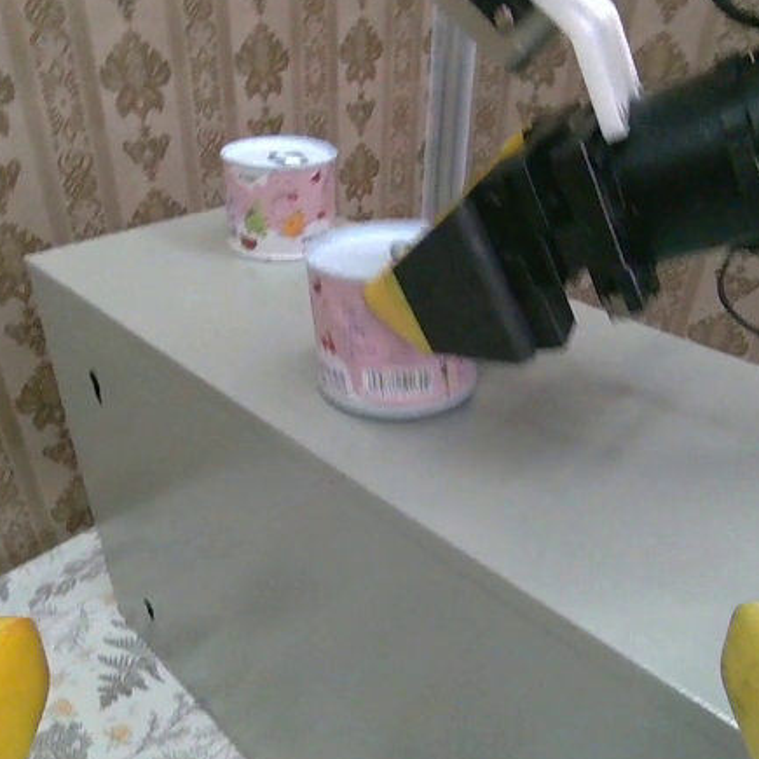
The up/down move of the end effector in its own frame that lines it up with the pink-labelled can @ (x=281, y=177) is 1 cm up.
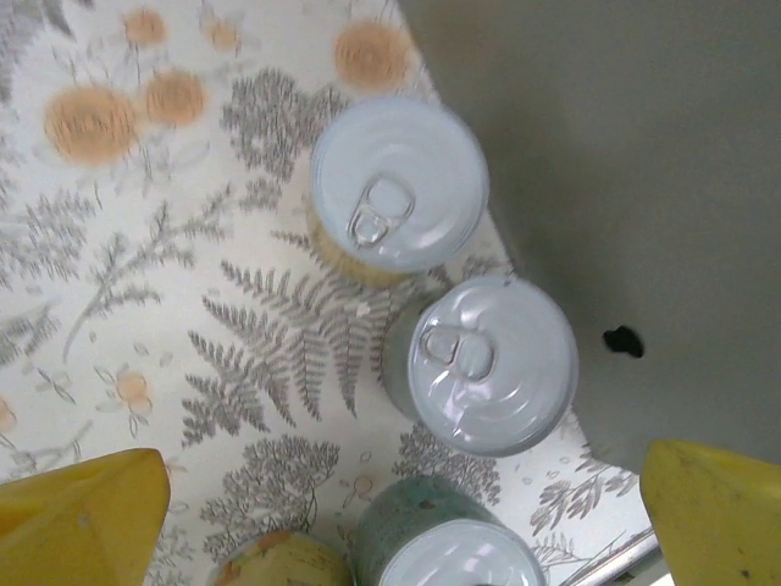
The up/down move of the end effector in its own frame that lines it up with the yellow can @ (x=283, y=558) is 11 cm down.
